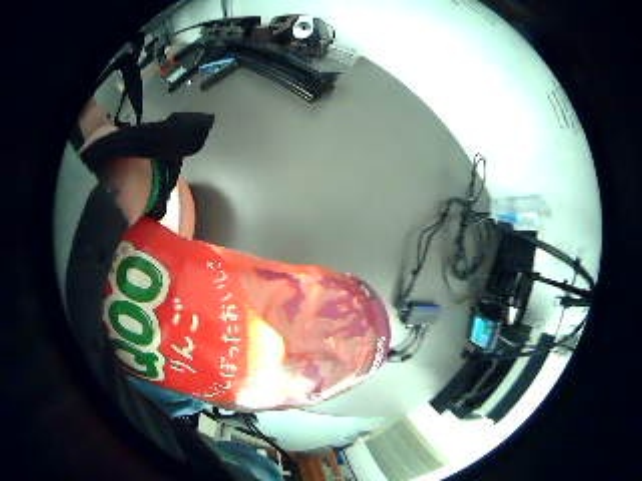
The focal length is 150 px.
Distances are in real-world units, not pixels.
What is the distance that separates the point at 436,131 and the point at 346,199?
292 millimetres

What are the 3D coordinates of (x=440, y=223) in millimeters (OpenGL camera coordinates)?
(201, 14, -226)

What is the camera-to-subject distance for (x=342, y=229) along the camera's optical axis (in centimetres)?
21.4

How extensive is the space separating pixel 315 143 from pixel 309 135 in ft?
0.05

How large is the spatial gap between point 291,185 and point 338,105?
0.17 meters

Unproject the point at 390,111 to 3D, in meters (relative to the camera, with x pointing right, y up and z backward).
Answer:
(0.126, 0.236, -0.230)

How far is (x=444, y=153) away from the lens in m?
0.26

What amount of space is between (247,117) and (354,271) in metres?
0.29

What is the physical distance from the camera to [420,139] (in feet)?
0.79

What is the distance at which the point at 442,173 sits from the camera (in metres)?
0.25

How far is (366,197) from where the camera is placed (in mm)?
220

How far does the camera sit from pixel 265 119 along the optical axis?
190 mm

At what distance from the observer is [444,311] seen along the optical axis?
260mm

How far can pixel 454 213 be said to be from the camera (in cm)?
26.1

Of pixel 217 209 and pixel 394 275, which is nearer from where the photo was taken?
pixel 217 209

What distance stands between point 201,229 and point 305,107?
247 mm

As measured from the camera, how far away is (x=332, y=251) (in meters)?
0.21

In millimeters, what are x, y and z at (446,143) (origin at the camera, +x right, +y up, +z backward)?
(282, 207, -258)

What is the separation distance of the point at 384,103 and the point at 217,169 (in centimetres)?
32.1

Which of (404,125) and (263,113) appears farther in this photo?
(404,125)

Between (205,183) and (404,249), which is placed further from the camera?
(404,249)
